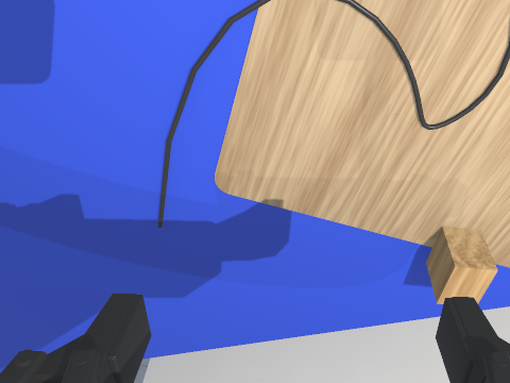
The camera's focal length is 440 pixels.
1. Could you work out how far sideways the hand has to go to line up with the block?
10.9 centimetres right
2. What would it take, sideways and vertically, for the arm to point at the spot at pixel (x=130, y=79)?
9.8 centimetres left / 4.1 centimetres up
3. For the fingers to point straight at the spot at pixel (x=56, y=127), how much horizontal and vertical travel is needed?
15.2 centimetres left / 0.9 centimetres up
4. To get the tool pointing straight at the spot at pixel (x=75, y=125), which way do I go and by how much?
13.9 centimetres left / 1.1 centimetres up
